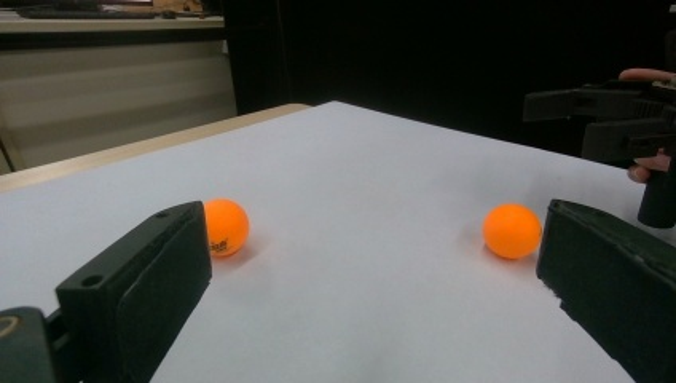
Where along the depth axis is the surface at [15, 241], counting from the camera? Tell me briefly.
Answer: 0.255 metres.
Please report the distance between the lens and the surface at [204, 152]. Tell me briefly.
Answer: Looks like 0.413 metres.
Is the distance from the camera to the surface at [442, 157] greater than the distance to the surface at [142, 115]? Reply YES or NO.
Answer: NO
Distance to the surface at [290, 133] exceeds distance to the surface at [297, 201] by how much? Tell me briefly.
Answer: The surface at [290, 133] sits 0.159 metres further back.
What's the z-distance of the surface at [641, 339] from the camera? Tell me briefly.
Answer: Looks like 0.058 metres.
